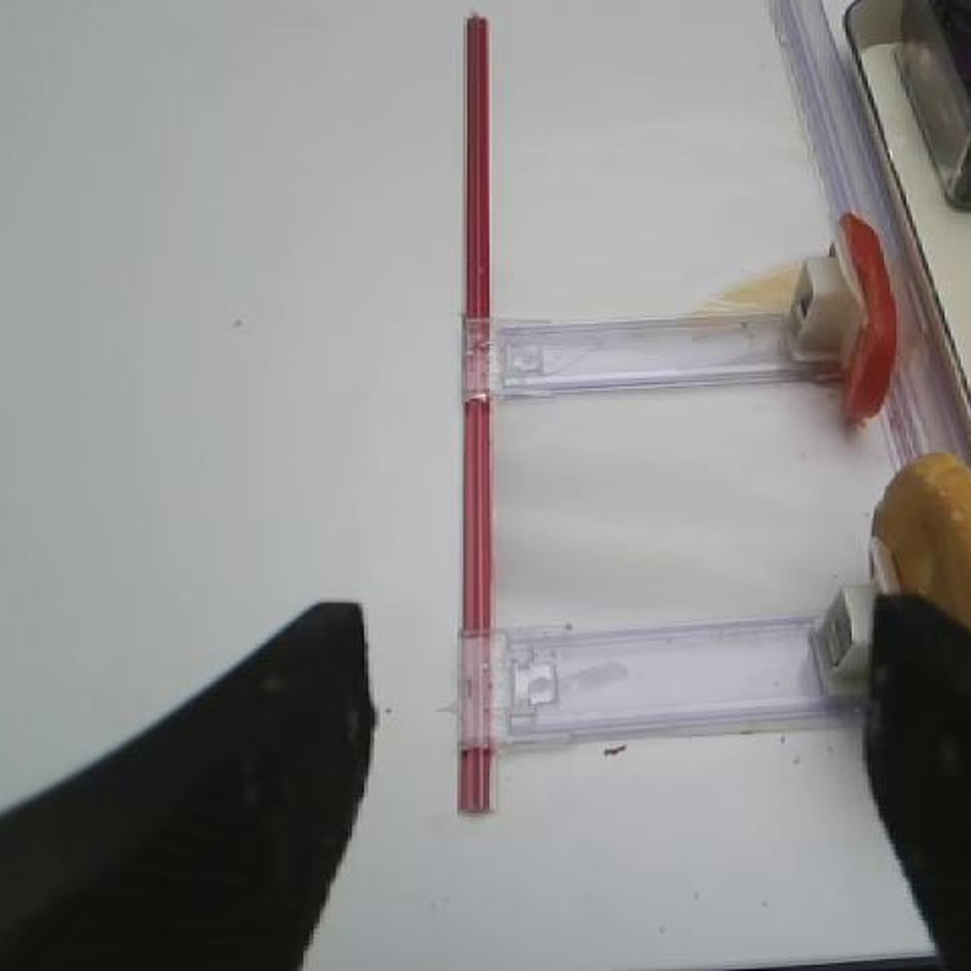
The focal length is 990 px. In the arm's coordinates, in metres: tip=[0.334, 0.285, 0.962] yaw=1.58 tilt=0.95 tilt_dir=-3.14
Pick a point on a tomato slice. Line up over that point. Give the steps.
Tomato slice: at (868, 365)
Going straight down, the gripper lands at: (604, 912)
Error right in the picture ≈ 0.094 m
Error up in the picture ≈ 0.168 m
Picture right, in the arm's axes = (cos(yaw), sin(yaw)) = (cos(1.58), sin(1.58)) = (-0.009, 1.000)
Picture up, in the arm's axes = (-sin(yaw), cos(yaw)) = (-1.000, -0.009)
Move = error right × picture right + error up × picture up = 0.094 × (-0.009, 1.000) + 0.168 × (-1.000, -0.009) = (-0.169, 0.092) m
Target = tip + move = (0.334, 0.285) + (-0.169, 0.092) = (0.165, 0.377) m
Distance to move = √((-0.169)² + 0.092²) = 0.192 m
Lined up before moving (within 0.02 m)? 0.192 ≥ 0.02, so no
